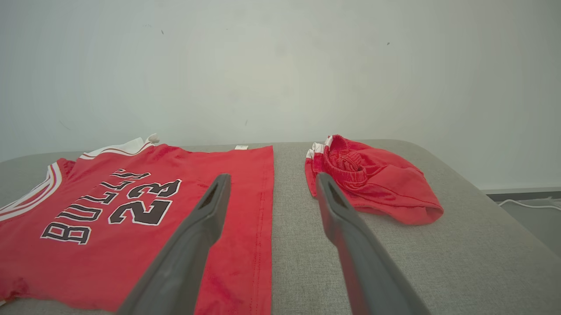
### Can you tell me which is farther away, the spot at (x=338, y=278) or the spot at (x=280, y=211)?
spot at (x=280, y=211)

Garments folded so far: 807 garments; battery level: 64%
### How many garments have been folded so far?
So far, 807 garments have been folded.

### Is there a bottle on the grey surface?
No, there is no bottle on the grey surface.

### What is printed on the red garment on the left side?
BULLS and the number 23

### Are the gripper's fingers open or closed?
Open

